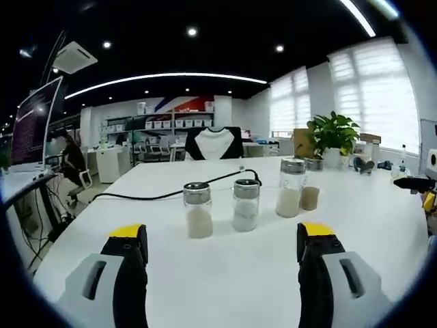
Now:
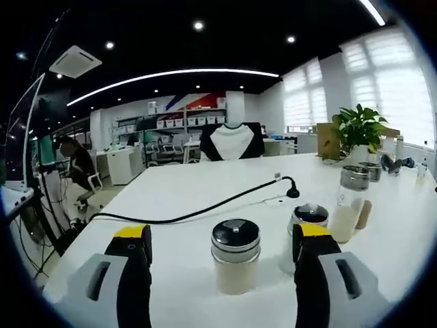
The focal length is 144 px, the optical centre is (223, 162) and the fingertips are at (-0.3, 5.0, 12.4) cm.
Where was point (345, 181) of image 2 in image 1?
[284, 167]
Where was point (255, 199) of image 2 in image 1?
[223, 186]
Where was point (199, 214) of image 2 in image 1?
[176, 194]
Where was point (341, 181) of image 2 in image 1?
[284, 167]
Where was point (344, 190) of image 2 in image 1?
[286, 176]
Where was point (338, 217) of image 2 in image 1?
[285, 198]
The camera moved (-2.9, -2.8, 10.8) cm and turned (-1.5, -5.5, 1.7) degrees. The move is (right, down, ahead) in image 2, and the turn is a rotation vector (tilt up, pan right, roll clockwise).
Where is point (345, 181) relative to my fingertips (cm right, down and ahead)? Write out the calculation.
In image 1: (284, 167)
Lens distortion: too large to triangulate
Depth ≈ 14.7 cm
Right of the camera ≈ 17.4 cm
Down from the camera ≈ 2.7 cm
Offset = (right, down, depth) - fingertips = (17.4, 2.7, 14.7) - (-0.3, 5.0, 12.4) = (17.7, -2.3, 2.3) cm
If I closed now, would that point be between the fingertips? no
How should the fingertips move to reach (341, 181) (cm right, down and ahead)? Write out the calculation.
In image 1: (284, 167)
Lens distortion: too large to triangulate
Depth ≈ 15.8 cm
Right of the camera ≈ 17.6 cm
Down from the camera ≈ 2.8 cm
Offset = (right, down, depth) - fingertips = (17.6, 2.8, 15.8) - (-0.3, 5.0, 12.4) = (17.9, -2.2, 3.4) cm
If I closed now, would that point be between the fingertips? no
